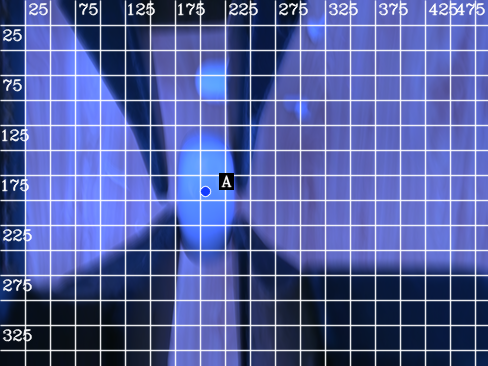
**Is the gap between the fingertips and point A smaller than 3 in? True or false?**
True

